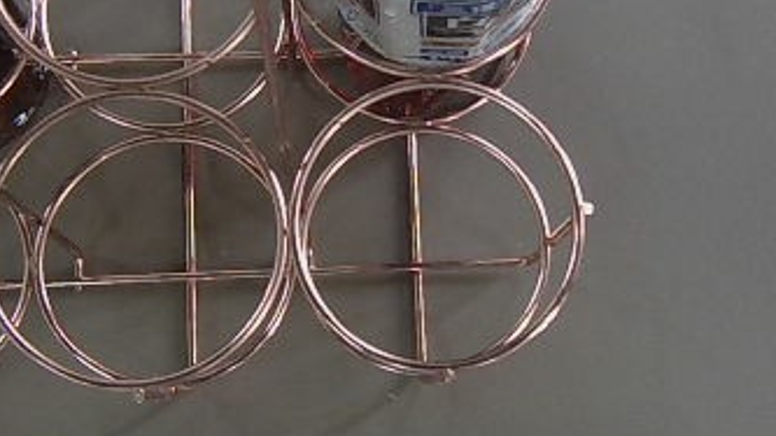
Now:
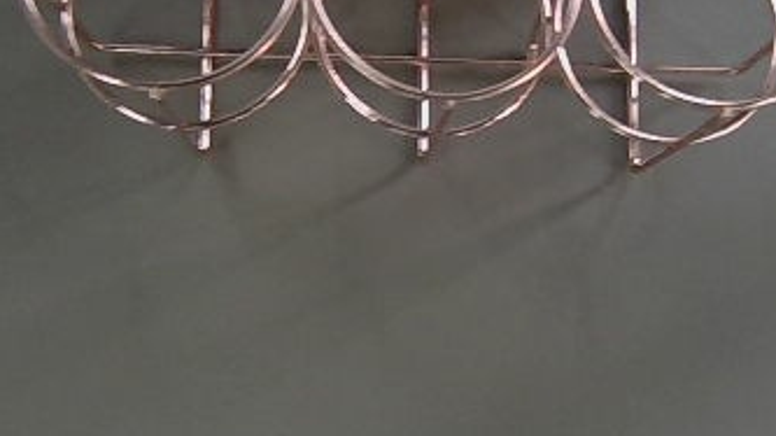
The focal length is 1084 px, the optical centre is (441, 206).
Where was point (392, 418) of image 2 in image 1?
out of view
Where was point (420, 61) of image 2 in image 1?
[189, 277]
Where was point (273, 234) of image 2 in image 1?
out of view
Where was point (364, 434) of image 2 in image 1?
out of view
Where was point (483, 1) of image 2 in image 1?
[255, 205]
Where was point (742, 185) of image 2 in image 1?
[542, 382]
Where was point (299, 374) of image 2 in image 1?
out of view
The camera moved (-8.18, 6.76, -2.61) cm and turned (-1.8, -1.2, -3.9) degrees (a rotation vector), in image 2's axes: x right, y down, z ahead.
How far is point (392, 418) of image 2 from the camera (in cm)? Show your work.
Same point in image 1: out of view, so can't triangulate
Depth by eye: about 42.9 cm
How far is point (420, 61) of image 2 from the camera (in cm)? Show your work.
Same point in image 1: (189, 277)
Lens distortion: small
With the camera's turn undone = (189, 277) rotated by (1.8, 1.2, 3.9) degrees = (210, 226)
Disparity in x = 210 - 420 = -210 px
Pixels from centre = 210 - 441 = -231 px
Depth = (focal length * move right - pixels from centre * move ahead) / disparity = (1084 * (-8.18) - (-231) * (-2.61)) / (-210) = (-8867.12 - 602.91) / (-210) = -9470.03 / (-210) = 45.1 cm
